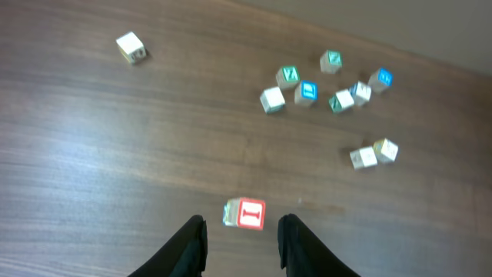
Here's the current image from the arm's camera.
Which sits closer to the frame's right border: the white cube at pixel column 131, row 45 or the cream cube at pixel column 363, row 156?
the cream cube
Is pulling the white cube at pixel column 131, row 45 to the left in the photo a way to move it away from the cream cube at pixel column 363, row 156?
yes
